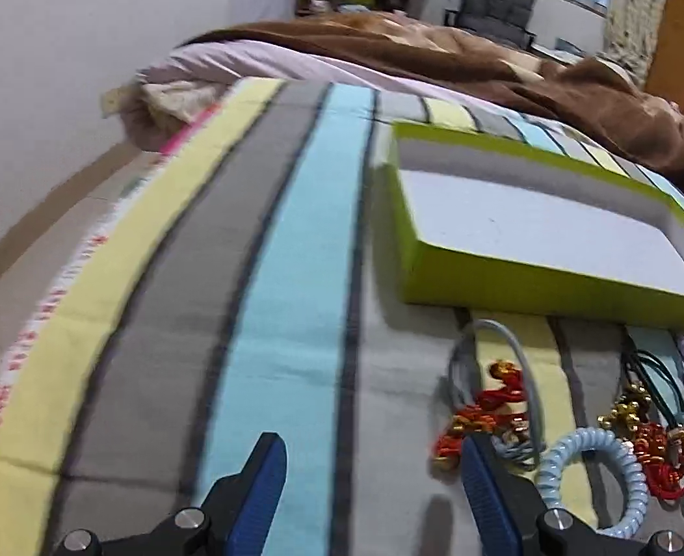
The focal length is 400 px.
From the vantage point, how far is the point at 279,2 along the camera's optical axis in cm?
189.8

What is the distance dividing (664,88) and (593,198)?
7.304 ft

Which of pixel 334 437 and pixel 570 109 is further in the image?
pixel 570 109

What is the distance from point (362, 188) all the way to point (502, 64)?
726 mm

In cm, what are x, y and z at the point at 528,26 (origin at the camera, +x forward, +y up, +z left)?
(200.4, 167.5, -112.9)

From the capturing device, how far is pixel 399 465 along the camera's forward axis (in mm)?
126

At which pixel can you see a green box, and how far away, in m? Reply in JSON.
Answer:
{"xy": [567, 281], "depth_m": 0.166}

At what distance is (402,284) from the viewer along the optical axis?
18.4 centimetres

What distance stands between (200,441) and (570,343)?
0.570 ft

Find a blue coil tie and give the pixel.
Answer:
(599, 479)

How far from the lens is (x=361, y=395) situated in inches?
5.71

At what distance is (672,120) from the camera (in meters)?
0.542

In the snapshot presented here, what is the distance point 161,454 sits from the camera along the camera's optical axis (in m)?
0.119

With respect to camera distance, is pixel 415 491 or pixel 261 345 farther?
pixel 261 345

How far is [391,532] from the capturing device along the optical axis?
0.354ft

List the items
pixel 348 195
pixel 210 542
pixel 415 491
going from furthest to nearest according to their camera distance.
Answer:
1. pixel 348 195
2. pixel 415 491
3. pixel 210 542

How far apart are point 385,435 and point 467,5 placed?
271.6cm

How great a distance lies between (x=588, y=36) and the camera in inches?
74.24

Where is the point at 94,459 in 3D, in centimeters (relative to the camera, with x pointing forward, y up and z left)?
(11.3, -6.0, 9.1)
